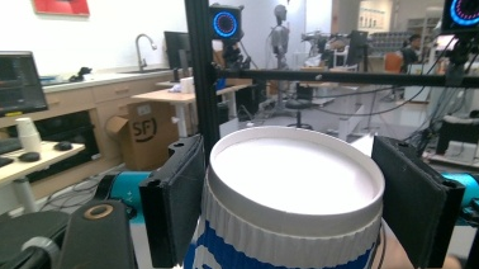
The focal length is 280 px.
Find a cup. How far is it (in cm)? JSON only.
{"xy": [27, 132], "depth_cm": 131.1}
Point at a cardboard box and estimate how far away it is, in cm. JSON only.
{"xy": [145, 130], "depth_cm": 250.5}
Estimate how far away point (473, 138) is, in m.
2.384
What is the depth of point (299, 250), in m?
0.071
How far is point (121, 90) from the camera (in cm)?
263.2
